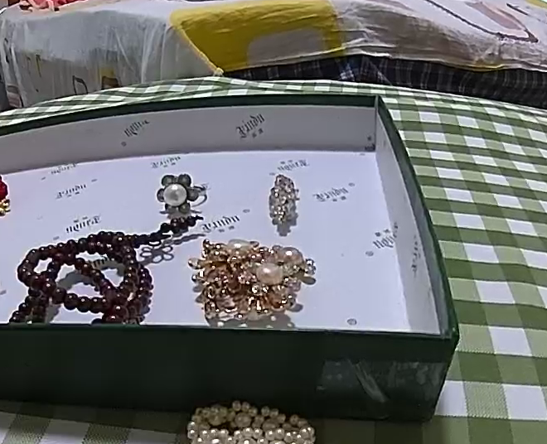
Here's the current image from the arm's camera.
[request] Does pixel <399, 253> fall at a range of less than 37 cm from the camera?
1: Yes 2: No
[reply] 1
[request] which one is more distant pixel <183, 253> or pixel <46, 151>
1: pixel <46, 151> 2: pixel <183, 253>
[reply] 1
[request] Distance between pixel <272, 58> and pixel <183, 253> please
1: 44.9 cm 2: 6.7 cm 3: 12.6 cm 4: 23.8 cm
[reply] 1
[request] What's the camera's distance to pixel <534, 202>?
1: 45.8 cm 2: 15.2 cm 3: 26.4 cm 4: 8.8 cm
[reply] 3
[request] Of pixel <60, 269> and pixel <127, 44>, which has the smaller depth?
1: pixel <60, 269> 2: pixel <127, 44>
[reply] 1
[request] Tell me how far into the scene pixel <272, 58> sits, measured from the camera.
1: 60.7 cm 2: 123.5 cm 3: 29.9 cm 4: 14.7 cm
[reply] 1
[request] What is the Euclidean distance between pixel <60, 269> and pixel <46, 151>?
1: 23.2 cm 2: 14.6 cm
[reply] 2
